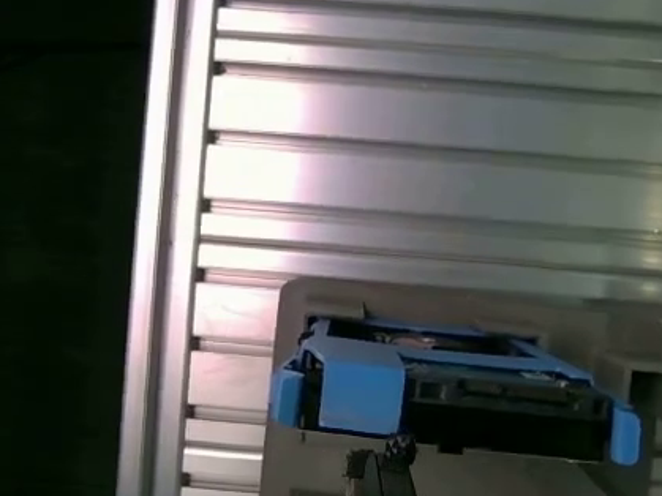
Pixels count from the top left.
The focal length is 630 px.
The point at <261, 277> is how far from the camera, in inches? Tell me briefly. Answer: The range from the camera to the point at <261, 277> is 14.2 in.
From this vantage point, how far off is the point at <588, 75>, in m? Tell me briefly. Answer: The point at <588, 75> is at a depth of 0.348 m.
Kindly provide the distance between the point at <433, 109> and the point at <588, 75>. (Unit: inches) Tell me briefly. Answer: From the point at <433, 109> to the point at <588, 75> it is 3.5 in.
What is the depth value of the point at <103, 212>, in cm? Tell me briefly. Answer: Looking through the camera, the point at <103, 212> is about 116.3 cm away.
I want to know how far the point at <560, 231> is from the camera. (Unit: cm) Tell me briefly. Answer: Seen from the camera, the point at <560, 231> lies at a depth of 35.2 cm.
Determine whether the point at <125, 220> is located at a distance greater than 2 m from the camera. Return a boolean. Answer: false
